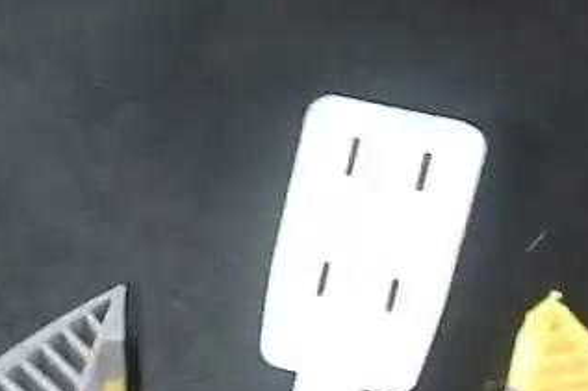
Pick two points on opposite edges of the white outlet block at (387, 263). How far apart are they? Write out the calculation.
Physical span ≈ 3.0 cm
Endpoints: (279, 237), (452, 280)
Span in pixels = √((452 − 279)² + (280 − 237)²) = 178 px
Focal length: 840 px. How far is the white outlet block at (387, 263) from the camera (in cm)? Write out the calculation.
Distance from the camera = focal length × physical span ÷ span in pixels = 840 × 3.0 ÷ 178 = 14.2 cm
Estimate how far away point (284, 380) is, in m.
0.167
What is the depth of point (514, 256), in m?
0.158
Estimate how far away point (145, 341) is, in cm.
17.1
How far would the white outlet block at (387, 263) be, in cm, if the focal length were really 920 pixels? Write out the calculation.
Distance from the camera = focal length × physical span ÷ span in pixels = 920 × 3.0 ÷ 178 = 15.5 cm
